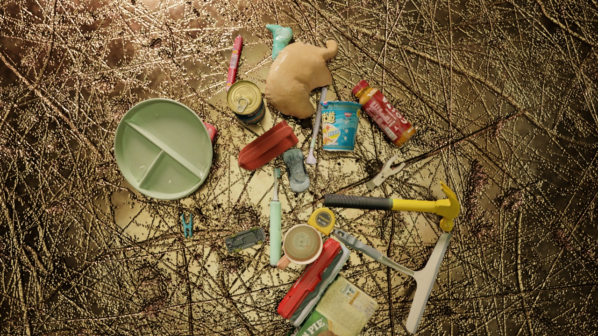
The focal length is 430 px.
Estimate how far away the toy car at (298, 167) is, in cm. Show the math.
Endpoints: (291, 148), (302, 192)
True size ≈ 10.4 cm
Size in the image = √((302 − 291)² + (192 − 148)²) = 45 px
Distance = focal length × true size / size in the image = 430 × 10.4 / 45 = 99.4 cm
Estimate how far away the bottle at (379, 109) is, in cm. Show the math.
Endpoints: (357, 83), (408, 140)
True size ≈ 17.7 cm
Size in the image = √((408 − 357)² + (140 − 83)²) = 76 px
Distance = focal length × true size / size in the image = 430 × 17.7 / 76 = 100.1 cm
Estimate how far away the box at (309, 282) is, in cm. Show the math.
Endpoints: (342, 244), (286, 318)
True size ≈ 20.6 cm
Size in the image = √((342 − 286)² + (318 − 244)²) = 93 px
Distance = focal length × true size / size in the image = 430 × 20.6 / 93 = 95.2 cm
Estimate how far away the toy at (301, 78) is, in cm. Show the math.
Endpoints: (300, 41), (300, 118)
True size ≈ 17.9 cm
Size in the image = 118 − 41 = 77 px
Distance = focal length × true size / size in the image = 430 × 17.9 / 77 = 100.0 cm
